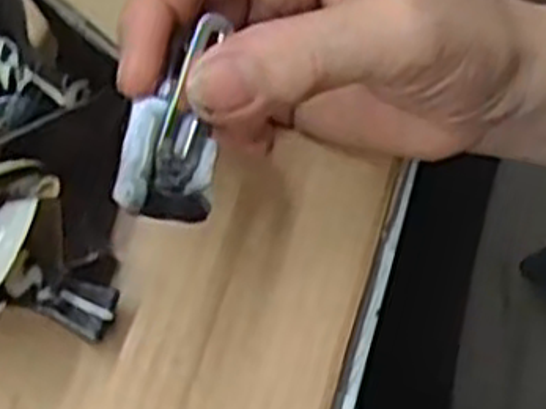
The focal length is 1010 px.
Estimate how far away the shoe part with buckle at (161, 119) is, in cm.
26.7
